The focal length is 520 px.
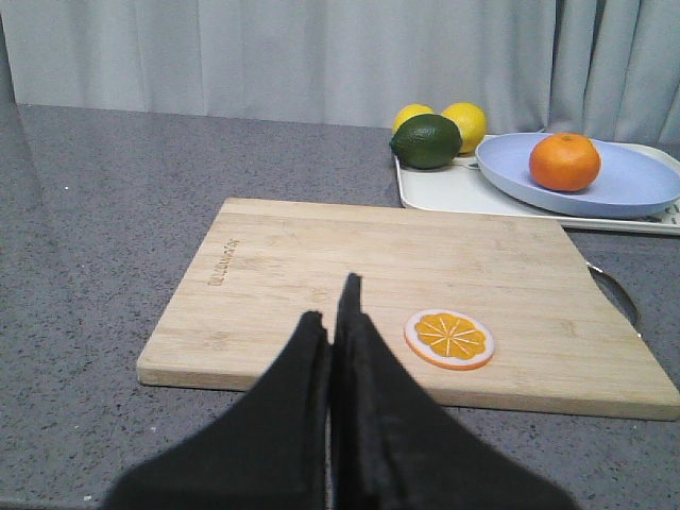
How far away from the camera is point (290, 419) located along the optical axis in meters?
0.074

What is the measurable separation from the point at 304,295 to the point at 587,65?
2.012ft

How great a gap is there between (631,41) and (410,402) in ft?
2.739

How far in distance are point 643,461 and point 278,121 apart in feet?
2.154

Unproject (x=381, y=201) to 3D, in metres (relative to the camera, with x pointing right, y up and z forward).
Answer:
(0.045, 0.033, 0.575)

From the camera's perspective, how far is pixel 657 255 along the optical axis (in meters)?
0.501

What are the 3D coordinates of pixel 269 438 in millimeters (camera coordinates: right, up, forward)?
(-9, -27, 69)

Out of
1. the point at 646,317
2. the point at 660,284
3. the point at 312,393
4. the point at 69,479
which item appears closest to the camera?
the point at 312,393

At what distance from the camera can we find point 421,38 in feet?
2.460

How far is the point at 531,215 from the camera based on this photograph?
0.562 m

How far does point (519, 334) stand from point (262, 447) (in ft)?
1.066

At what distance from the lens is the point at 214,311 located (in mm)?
362

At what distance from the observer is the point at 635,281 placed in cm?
45.9

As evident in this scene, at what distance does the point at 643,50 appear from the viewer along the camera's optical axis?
74.9 centimetres

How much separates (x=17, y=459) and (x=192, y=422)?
0.289 ft

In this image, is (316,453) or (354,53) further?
(354,53)

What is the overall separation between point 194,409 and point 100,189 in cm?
34.3

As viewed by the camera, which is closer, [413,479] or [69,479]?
[413,479]

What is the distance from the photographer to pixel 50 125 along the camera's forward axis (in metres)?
0.735

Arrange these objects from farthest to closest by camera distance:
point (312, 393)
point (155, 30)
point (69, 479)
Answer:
point (155, 30), point (69, 479), point (312, 393)

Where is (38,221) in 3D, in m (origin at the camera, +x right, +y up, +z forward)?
(-0.284, 0.009, 0.495)

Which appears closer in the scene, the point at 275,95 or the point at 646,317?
the point at 646,317

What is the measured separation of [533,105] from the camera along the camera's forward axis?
78.6 cm
